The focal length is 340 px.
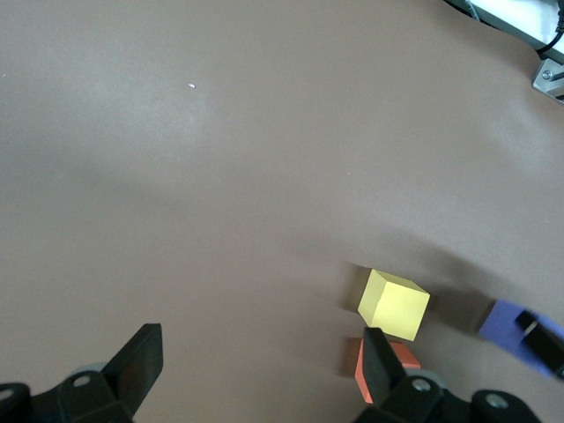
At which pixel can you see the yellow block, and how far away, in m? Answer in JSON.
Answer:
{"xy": [394, 304], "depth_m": 0.420}

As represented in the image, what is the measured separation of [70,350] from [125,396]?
443 mm

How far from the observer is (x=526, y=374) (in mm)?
506

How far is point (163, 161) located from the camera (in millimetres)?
447

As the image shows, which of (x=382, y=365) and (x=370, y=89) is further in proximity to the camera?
(x=370, y=89)

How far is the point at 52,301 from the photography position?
0.459m

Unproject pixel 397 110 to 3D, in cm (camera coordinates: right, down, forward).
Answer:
(15.0, -14.0, 45.4)

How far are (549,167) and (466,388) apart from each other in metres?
0.340

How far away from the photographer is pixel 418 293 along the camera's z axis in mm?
421

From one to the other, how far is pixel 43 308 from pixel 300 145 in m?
0.412

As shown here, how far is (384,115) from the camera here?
454 millimetres

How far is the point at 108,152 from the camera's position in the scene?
442mm

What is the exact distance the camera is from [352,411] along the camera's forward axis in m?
0.498

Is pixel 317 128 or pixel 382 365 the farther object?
pixel 317 128

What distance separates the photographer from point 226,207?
45.7cm

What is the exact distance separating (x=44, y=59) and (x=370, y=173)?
1.450ft

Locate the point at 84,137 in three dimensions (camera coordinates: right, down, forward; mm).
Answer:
(-259, -101, 438)
